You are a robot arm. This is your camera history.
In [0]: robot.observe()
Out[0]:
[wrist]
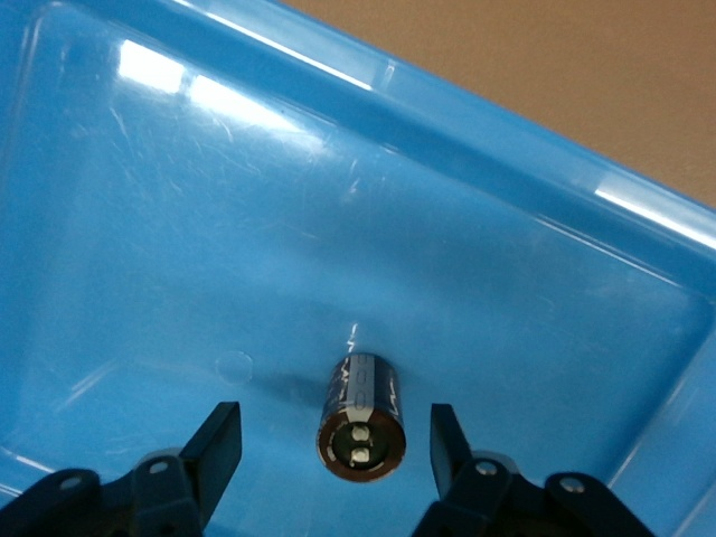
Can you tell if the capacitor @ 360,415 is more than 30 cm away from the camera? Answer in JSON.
{"value": false}
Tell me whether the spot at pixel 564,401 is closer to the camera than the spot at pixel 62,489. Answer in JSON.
{"value": false}
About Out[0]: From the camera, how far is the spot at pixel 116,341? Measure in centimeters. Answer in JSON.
{"value_cm": 18.2}
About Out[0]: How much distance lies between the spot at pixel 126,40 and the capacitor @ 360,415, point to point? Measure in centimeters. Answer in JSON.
{"value_cm": 15.5}
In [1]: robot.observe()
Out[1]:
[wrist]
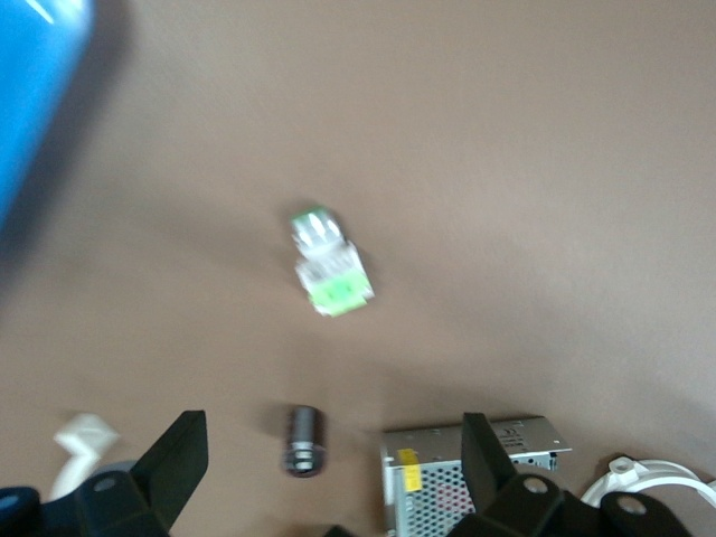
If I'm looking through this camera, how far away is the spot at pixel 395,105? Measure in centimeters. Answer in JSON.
{"value_cm": 26.5}
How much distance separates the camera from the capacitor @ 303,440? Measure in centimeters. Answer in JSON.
{"value_cm": 27.6}
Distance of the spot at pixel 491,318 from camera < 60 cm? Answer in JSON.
{"value": true}
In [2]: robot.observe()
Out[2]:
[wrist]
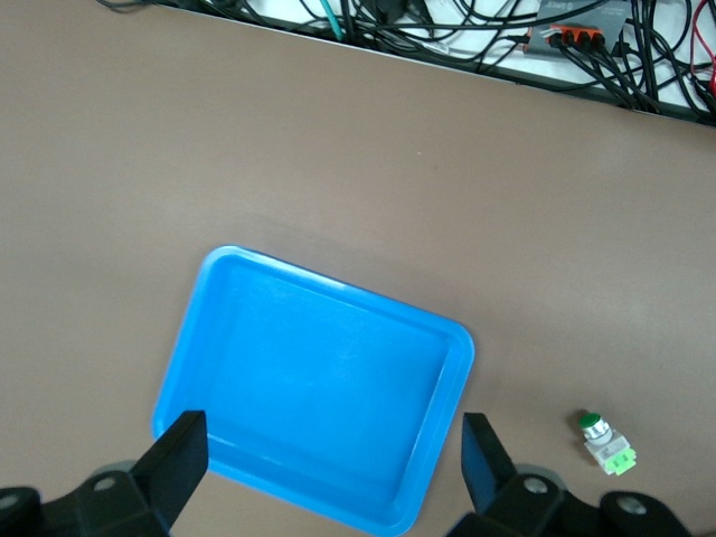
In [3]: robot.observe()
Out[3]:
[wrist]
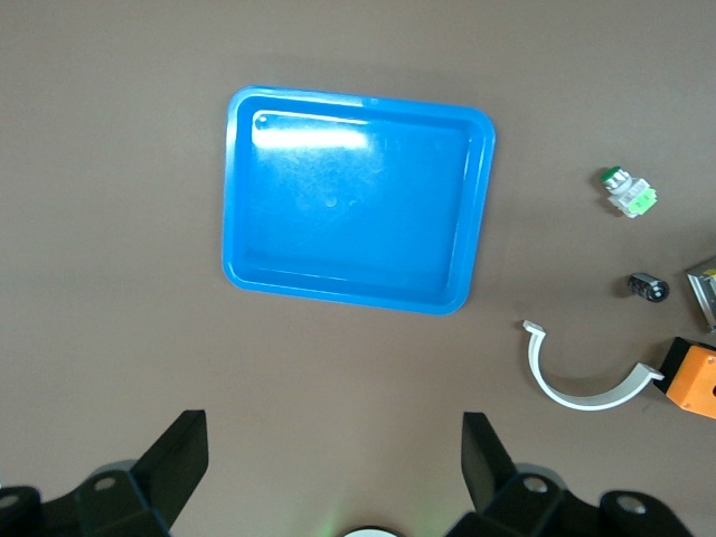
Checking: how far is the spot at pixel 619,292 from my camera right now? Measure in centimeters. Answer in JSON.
{"value_cm": 58.1}
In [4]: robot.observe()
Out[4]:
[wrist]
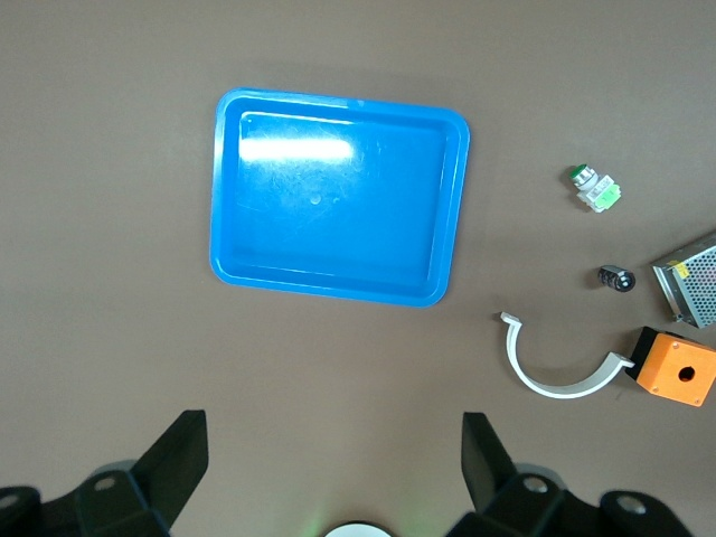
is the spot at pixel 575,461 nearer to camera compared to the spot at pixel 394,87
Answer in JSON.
{"value": false}
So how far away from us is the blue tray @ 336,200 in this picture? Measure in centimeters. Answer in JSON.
{"value_cm": 60.5}
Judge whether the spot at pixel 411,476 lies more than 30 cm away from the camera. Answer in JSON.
{"value": true}
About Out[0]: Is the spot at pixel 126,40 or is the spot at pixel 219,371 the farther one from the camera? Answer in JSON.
{"value": "spot at pixel 219,371"}
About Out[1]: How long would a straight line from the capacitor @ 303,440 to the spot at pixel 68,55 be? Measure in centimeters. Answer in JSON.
{"value_cm": 26.6}
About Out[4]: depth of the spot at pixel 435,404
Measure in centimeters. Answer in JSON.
{"value_cm": 66.0}
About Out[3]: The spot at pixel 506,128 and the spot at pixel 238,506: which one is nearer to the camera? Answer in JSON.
{"value": "spot at pixel 506,128"}
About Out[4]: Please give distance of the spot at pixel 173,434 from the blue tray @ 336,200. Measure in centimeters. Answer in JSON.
{"value_cm": 49.7}
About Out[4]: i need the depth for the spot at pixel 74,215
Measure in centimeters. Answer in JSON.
{"value_cm": 62.7}
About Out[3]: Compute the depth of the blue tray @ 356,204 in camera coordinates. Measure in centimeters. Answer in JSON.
{"value_cm": 57.9}
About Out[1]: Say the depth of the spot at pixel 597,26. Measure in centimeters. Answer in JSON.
{"value_cm": 26.1}
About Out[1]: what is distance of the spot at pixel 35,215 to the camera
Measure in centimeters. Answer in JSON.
{"value_cm": 26.6}
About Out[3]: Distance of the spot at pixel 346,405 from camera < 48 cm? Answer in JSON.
{"value": false}
